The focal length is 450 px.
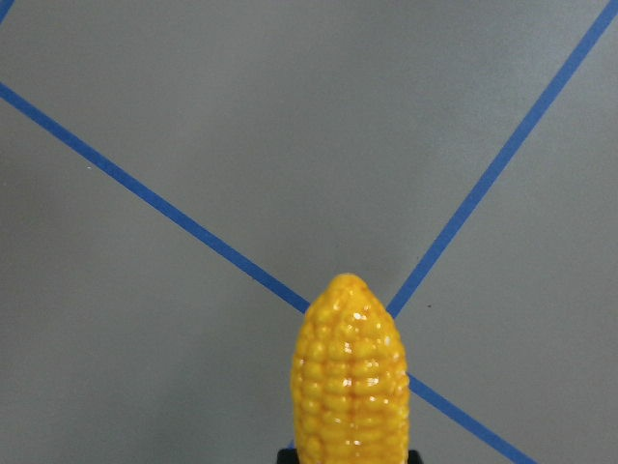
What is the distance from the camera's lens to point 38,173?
36.1cm

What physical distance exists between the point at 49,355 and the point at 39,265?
74 millimetres

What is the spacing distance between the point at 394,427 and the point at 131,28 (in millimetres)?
343

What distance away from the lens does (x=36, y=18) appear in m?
0.358

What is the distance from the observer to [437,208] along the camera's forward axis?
34.1 centimetres

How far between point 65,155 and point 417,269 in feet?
0.969

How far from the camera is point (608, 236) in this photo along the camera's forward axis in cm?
33.3

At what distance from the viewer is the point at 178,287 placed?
1.167 feet

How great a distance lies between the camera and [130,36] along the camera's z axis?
0.354 m

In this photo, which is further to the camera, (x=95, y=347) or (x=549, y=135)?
(x=95, y=347)

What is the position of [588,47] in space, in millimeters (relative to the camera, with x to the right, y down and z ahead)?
(209, -137, 332)

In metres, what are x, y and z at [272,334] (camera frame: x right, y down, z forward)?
(-0.029, 0.082, 0.352)

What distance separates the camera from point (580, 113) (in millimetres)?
333

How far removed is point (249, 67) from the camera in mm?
348

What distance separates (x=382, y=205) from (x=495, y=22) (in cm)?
16.1

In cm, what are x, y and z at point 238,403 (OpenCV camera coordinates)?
(-5.7, 13.8, 35.4)

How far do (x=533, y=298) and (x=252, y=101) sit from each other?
26.4 cm

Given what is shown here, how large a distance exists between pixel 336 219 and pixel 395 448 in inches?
7.06

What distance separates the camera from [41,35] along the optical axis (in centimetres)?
35.8

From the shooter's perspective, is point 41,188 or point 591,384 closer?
point 591,384
